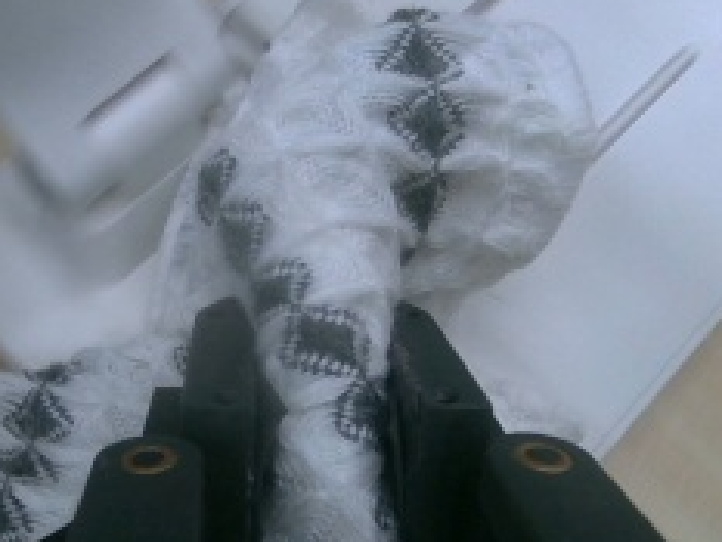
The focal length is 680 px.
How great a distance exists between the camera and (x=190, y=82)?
4.45 inches

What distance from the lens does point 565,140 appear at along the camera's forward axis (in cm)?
9.8

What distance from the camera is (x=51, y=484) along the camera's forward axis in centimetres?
8.6

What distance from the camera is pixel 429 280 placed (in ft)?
0.342

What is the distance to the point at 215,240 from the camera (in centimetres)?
9.4

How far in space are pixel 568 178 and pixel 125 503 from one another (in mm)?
73

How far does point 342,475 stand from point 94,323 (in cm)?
6.8

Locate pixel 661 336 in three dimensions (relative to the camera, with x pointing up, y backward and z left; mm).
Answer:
(-13, -138, -56)

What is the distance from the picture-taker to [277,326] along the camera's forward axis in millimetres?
82

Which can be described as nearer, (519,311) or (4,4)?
(4,4)

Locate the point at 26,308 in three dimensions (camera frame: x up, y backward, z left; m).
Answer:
(-0.007, -0.121, 0.064)

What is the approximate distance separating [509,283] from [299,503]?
0.250 ft

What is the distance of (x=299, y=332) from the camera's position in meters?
0.080

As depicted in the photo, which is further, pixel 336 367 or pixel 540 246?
pixel 540 246

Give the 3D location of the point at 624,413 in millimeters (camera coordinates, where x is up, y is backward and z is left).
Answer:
(-26, -132, -47)

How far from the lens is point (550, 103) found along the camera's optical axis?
97 mm

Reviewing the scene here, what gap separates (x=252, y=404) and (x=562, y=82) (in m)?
0.062

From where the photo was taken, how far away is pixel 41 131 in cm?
9.8

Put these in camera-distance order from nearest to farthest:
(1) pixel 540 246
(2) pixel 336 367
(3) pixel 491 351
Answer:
1. (2) pixel 336 367
2. (1) pixel 540 246
3. (3) pixel 491 351

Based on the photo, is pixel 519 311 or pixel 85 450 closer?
pixel 85 450

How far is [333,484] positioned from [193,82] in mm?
73

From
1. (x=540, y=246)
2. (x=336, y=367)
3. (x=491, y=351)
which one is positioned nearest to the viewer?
(x=336, y=367)

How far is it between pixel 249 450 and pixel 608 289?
0.301 ft
